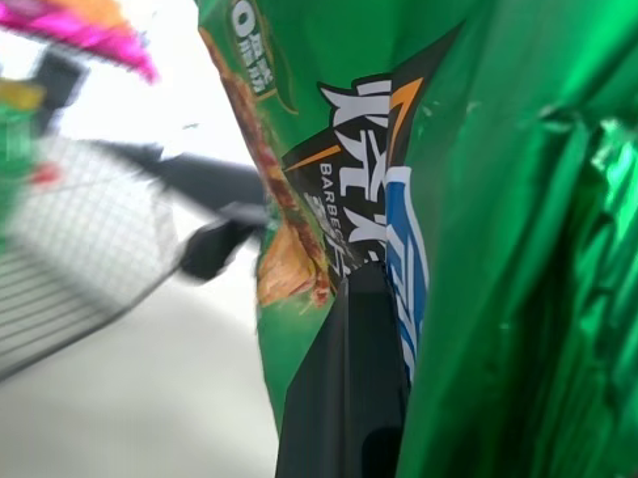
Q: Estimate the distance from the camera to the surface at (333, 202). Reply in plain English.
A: It's roughly 10.3 centimeters from the lens.
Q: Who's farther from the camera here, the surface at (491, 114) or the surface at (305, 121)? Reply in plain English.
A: The surface at (305, 121) is farther.
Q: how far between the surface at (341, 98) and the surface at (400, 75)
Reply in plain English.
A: I'd say 1.9 centimeters.
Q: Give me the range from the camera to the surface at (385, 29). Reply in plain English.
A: About 7.0 centimeters.
